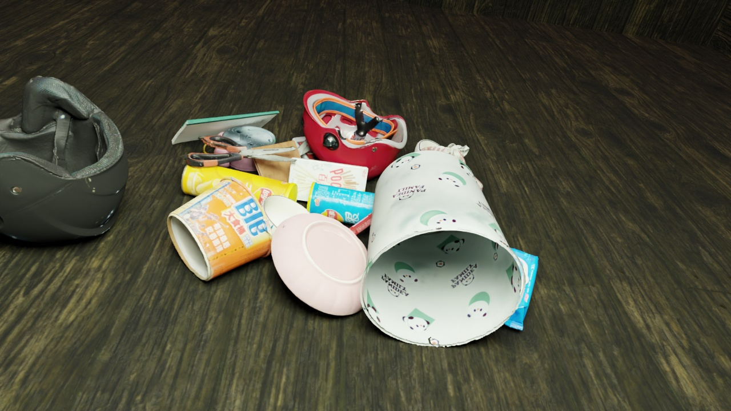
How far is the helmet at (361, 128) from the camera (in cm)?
115.6
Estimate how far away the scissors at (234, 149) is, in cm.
103.8
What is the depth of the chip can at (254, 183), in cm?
101.5
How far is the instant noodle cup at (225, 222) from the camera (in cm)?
84.6
